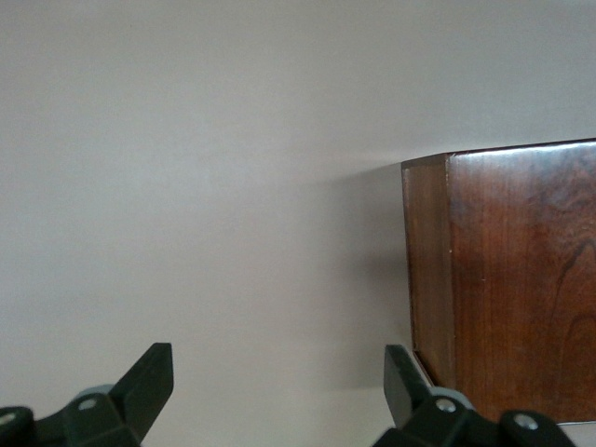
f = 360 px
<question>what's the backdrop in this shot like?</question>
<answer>it's a plain, pale greyish wall or surface with a soft shadow on it.</answer>
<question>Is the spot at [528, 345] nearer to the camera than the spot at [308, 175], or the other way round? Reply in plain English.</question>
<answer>The spot at [528, 345] is the nearer one.</answer>
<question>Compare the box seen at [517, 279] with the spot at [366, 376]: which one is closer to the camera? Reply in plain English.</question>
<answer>The box seen at [517, 279] sits closer.</answer>
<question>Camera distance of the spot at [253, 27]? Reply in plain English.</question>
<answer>Its depth is about 0.594 m.</answer>
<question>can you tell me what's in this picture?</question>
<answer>a glossy reddish-brown wooden box or piece of furniture sits on the right against a plain pale background, with two black gripper fingers poking in at the bottom.</answer>
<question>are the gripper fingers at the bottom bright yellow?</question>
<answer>no, they're black</answer>
